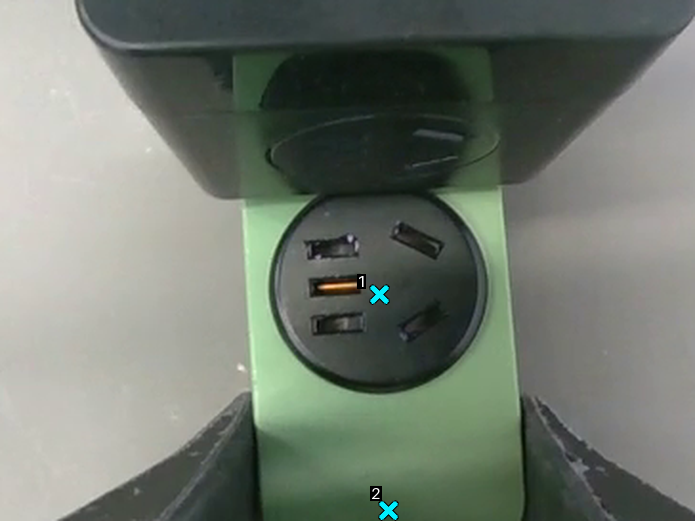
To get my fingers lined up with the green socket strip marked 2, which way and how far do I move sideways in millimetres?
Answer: Left: 1 mm.
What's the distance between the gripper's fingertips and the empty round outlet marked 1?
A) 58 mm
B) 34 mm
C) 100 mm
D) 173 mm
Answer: B
